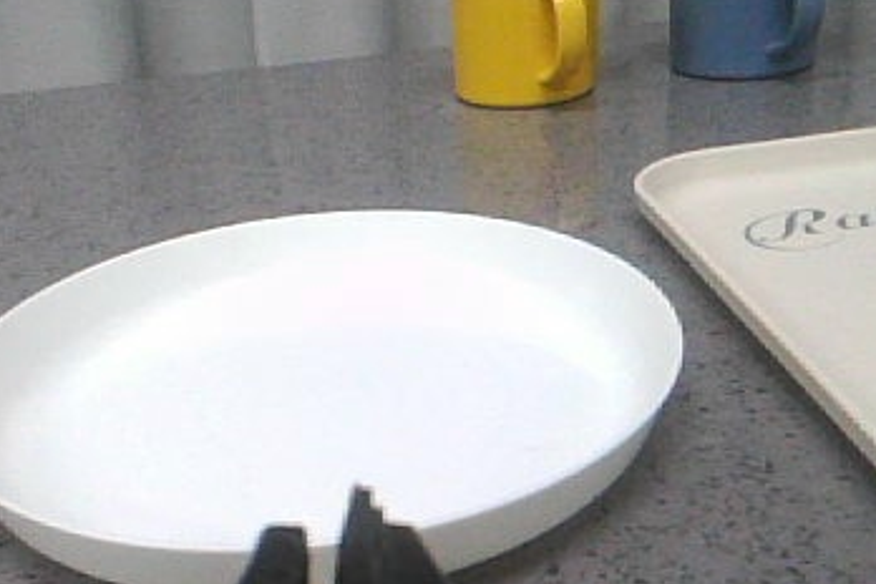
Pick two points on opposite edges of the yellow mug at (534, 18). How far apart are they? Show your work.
True size ≈ 6.7 cm
Endpoints: (454, 24), (597, 14)
Size in pixels = √((597 - 454)² + (24 - 14)²) = 143 px
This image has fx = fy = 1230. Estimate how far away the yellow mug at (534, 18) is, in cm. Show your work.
Distance = focal length × true size / size in pixels = 1230 × 6.7 / 143 = 57.6 cm
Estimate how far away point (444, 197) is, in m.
0.47
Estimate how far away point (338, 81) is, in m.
0.66
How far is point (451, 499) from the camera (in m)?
0.28
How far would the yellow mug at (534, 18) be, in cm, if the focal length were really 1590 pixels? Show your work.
Distance = focal length × true size / size in pixels = 1590 × 6.7 / 143 = 74.5 cm
